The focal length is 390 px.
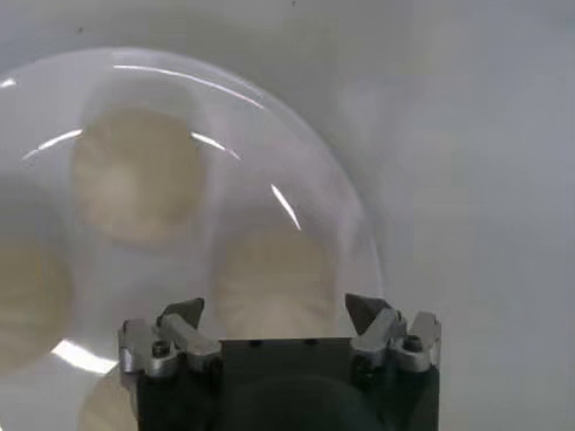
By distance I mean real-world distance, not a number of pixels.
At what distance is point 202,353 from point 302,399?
0.04 m

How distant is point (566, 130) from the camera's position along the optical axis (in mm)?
318

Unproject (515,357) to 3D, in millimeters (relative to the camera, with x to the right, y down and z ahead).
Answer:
(168, 105, 290)

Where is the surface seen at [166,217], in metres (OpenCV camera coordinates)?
(-0.080, 0.001, 0.251)

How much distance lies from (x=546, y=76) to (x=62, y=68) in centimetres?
35.7

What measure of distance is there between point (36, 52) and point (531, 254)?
38.6cm

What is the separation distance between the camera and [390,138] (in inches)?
11.44

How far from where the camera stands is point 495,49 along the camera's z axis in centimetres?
31.4

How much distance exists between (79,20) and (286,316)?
9.83 inches

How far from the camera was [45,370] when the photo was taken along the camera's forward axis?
22.9 centimetres

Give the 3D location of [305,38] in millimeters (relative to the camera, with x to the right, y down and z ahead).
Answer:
(13, -131, 288)

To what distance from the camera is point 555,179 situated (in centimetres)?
31.1

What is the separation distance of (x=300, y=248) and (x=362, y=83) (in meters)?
0.13

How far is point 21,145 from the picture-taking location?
0.758 ft

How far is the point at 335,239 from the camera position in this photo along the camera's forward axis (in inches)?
10.38

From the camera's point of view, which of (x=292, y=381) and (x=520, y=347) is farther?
(x=520, y=347)

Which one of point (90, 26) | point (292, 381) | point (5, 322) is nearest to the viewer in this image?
point (292, 381)

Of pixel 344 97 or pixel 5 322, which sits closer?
pixel 5 322

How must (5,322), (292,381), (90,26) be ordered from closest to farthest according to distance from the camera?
(292,381)
(5,322)
(90,26)

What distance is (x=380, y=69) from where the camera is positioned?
295 millimetres

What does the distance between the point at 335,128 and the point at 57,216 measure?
0.20 metres

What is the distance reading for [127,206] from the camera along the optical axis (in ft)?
0.81

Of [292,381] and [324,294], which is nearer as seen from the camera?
[292,381]
